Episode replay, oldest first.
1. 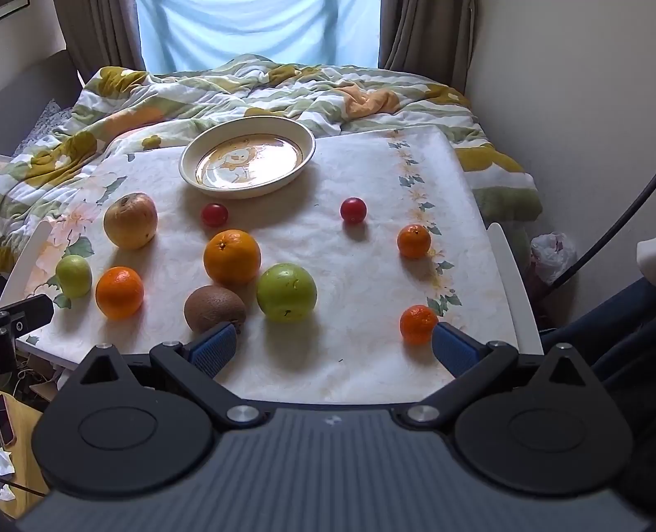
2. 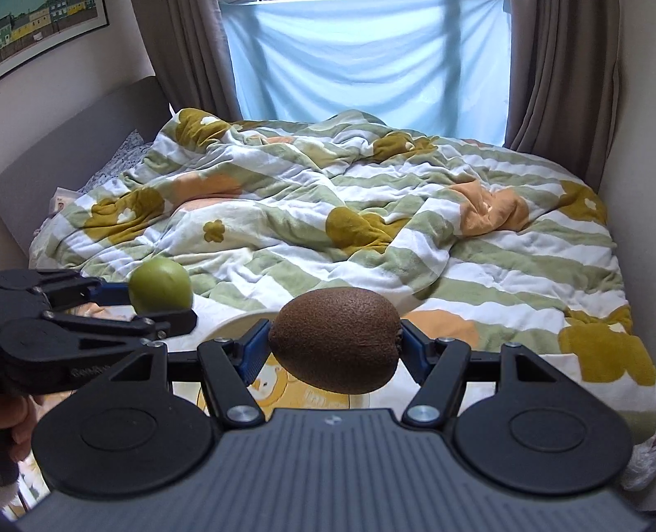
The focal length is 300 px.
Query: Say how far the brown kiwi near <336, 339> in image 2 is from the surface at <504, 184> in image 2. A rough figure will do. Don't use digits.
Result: Eighty-seven centimetres
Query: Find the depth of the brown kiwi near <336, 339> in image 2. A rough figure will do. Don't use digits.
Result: Eleven centimetres
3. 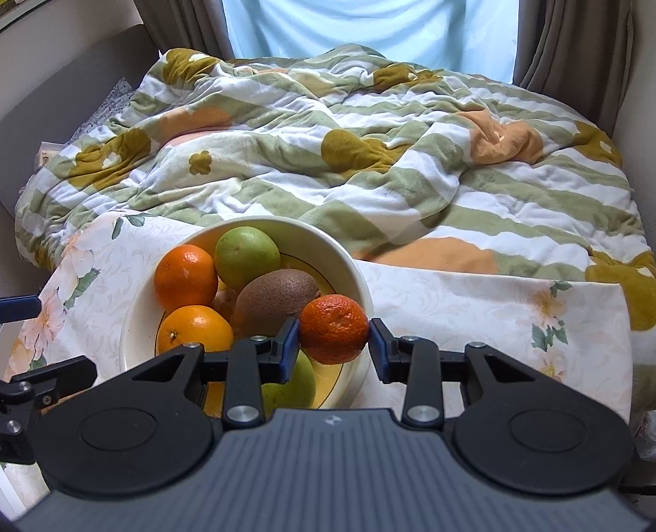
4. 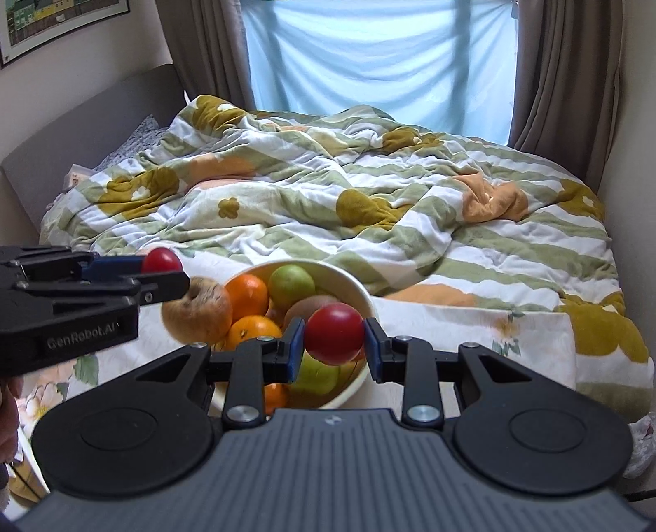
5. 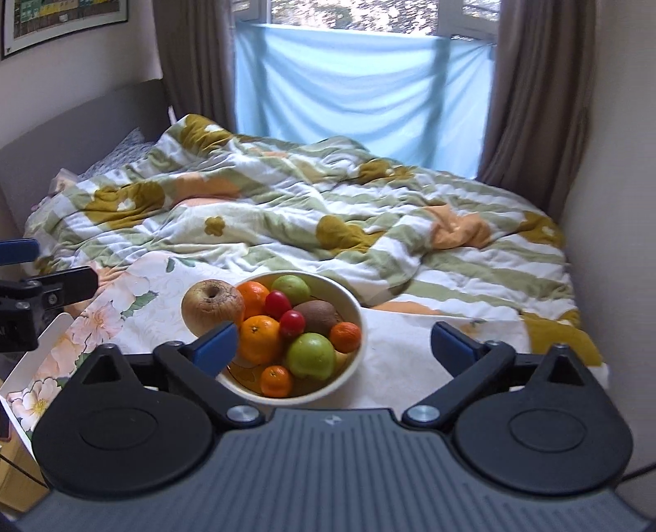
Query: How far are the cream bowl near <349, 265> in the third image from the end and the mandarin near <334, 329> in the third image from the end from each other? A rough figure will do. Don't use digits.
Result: Nine centimetres
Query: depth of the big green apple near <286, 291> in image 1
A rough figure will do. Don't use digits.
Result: Twenty-five centimetres
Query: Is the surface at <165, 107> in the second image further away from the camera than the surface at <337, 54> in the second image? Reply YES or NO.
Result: YES
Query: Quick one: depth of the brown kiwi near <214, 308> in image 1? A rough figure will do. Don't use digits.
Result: Twenty-four centimetres
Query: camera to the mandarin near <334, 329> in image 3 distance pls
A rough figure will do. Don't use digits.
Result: Thirteen centimetres
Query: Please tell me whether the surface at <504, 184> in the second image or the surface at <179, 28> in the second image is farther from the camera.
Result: The surface at <179, 28> in the second image
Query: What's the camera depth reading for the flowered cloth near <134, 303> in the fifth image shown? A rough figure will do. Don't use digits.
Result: Forty centimetres
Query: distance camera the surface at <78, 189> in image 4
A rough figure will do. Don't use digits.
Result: Eighty centimetres
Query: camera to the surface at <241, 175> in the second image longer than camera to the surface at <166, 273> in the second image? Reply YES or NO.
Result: YES
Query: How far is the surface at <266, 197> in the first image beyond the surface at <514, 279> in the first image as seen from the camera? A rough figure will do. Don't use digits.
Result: Ten centimetres
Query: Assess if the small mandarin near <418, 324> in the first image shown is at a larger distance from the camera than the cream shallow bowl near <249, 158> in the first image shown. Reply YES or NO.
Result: NO
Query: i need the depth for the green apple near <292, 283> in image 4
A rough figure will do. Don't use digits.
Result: Thirty-two centimetres
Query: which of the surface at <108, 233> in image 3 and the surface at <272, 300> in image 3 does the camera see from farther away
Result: The surface at <108, 233> in image 3
